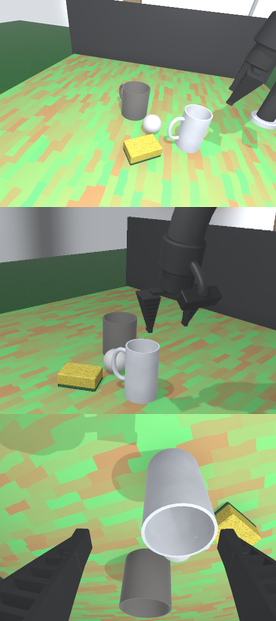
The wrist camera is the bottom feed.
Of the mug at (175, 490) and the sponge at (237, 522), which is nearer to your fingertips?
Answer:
mug
